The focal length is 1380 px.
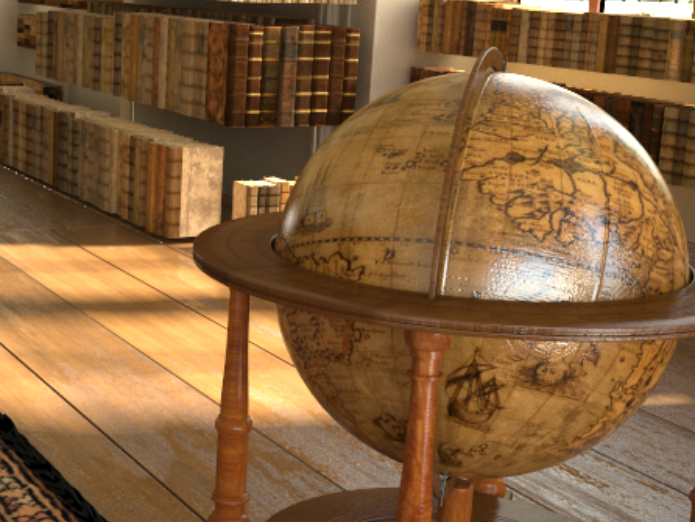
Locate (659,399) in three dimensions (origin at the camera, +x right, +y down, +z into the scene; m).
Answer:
(1.21, 0.55, 5.62)

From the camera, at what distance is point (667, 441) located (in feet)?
16.8

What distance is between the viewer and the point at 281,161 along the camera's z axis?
30.5 ft

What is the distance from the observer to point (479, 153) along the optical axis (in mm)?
2806

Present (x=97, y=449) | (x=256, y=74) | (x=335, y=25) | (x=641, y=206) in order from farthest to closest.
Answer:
(x=335, y=25) > (x=256, y=74) > (x=97, y=449) > (x=641, y=206)

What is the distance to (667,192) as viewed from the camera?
3.02 metres

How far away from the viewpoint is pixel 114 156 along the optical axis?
868 centimetres

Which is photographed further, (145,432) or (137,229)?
(137,229)

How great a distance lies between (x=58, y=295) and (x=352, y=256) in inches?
161

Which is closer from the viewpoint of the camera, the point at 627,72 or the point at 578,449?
the point at 578,449

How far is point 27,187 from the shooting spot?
9.77m

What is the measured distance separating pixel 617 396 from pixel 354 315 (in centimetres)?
63

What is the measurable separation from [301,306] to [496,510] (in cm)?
124

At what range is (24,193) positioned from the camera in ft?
31.2

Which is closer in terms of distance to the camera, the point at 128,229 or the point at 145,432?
the point at 145,432

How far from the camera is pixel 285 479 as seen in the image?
443 centimetres

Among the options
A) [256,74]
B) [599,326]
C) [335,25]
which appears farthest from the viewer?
[335,25]

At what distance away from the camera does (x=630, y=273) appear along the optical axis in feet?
9.26

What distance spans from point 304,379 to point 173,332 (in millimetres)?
3113

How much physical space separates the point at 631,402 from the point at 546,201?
19.7 inches

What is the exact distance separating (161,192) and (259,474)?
3.85 meters

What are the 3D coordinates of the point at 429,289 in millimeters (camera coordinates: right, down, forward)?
(154, 54, 2698)

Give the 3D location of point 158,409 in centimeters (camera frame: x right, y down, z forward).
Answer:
(-69, 54, 503)
